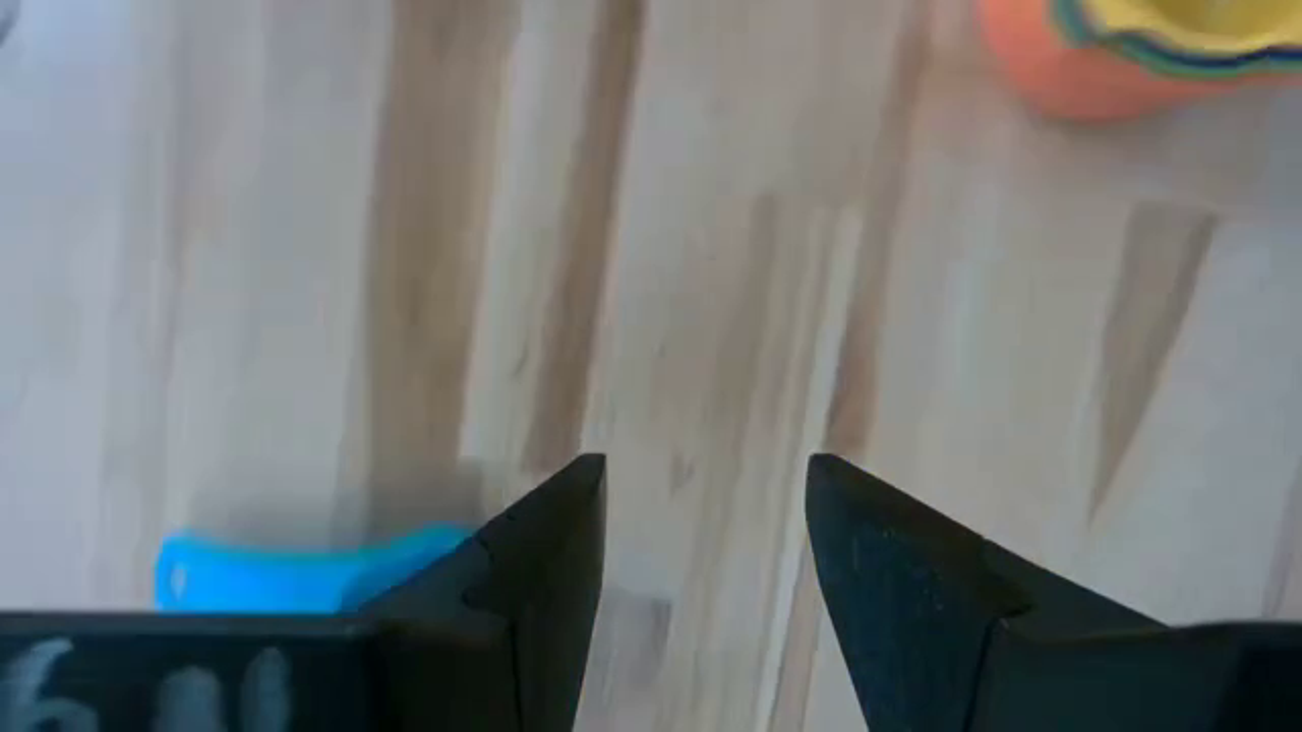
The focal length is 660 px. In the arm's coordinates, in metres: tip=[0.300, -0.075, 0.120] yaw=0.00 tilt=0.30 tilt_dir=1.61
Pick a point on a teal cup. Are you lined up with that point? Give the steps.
Teal cup: at (308, 566)
Where the gripper would land: (689, 404)
Offset right in the picture ≈ -0.126 m
Offset up in the picture ≈ -0.049 m
Picture right, in the arm's axes = (cos(yaw), sin(yaw)) = (cos(0.00), sin(0.00)) = (1.000, 0.000)
Picture up, in the arm's axes = (-sin(yaw), cos(yaw)) = (0.000, 1.000)
Move = offset right × picture right + offset up × picture up = -0.126 × (1.000, 0.000) + (-0.049) × (0.000, 1.000) = (-0.126, -0.049) m
Target = tip + move = (0.300, -0.075) + (-0.126, -0.049) = (0.174, -0.124) m
Length of the move = √((-0.126)² + (-0.049)²) = 0.135 m
Lined up (within 0.02 m)? 0.135 ≥ 0.02, so no
